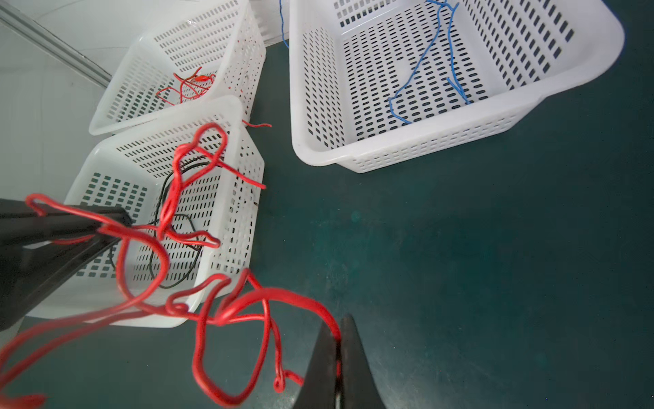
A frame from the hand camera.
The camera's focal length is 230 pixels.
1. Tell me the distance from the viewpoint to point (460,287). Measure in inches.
Estimated at 9.0 inches.
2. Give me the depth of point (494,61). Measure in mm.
It's 280 millimetres away.
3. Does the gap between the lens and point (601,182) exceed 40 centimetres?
no
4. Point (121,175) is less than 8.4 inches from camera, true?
no
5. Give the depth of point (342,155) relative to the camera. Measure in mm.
207 millimetres from the camera.
